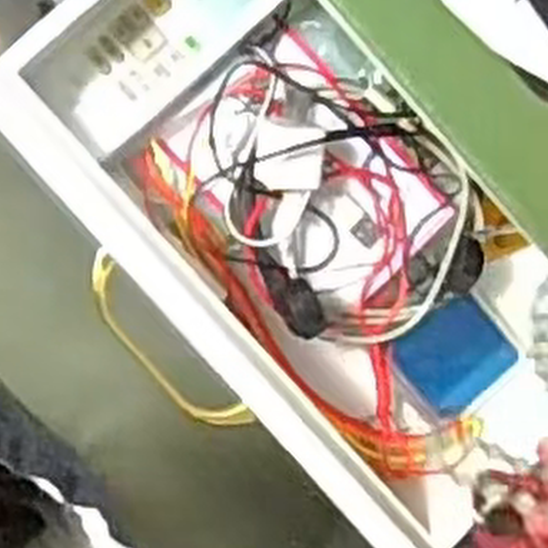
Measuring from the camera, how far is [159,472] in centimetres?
71.1

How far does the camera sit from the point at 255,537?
2.403ft

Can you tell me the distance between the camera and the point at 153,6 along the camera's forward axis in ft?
1.744

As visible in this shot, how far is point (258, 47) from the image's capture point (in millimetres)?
548

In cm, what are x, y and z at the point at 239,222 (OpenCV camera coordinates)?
(-1.7, -2.5, 54.7)

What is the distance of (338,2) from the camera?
467 millimetres

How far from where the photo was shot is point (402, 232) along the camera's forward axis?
1.852ft

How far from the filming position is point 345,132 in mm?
549

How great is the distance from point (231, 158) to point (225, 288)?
0.064 meters

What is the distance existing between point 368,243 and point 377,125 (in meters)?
0.058

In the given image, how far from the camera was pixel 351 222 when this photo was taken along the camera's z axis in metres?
0.561

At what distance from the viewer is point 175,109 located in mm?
536

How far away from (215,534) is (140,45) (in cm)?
33.4

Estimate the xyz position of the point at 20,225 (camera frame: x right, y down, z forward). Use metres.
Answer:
(-0.153, -0.029, 0.677)

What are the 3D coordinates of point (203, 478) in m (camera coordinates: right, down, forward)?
(-0.044, 0.127, 0.716)
